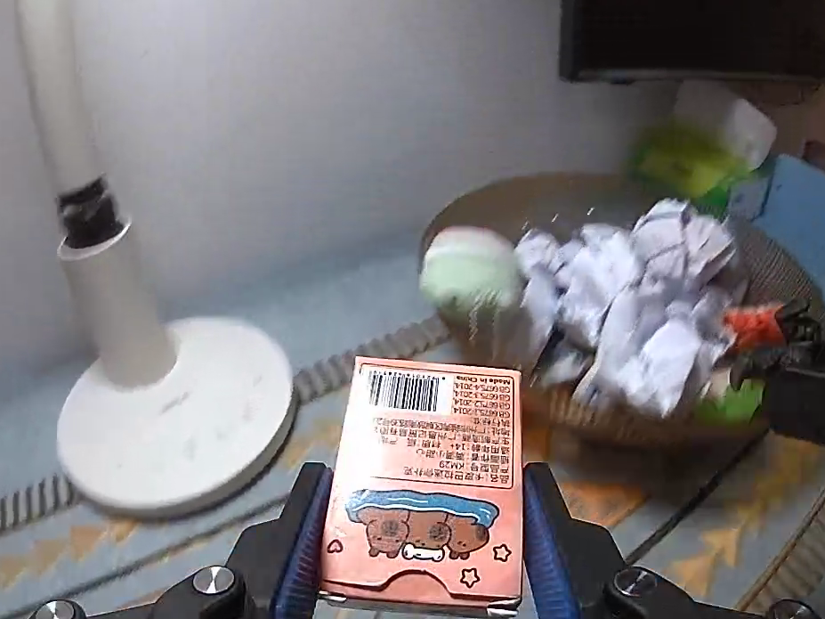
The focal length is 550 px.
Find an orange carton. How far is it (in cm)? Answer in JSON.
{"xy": [424, 503], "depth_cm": 10.3}
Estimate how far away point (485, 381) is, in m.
0.121
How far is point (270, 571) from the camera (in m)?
0.078
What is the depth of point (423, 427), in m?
0.113
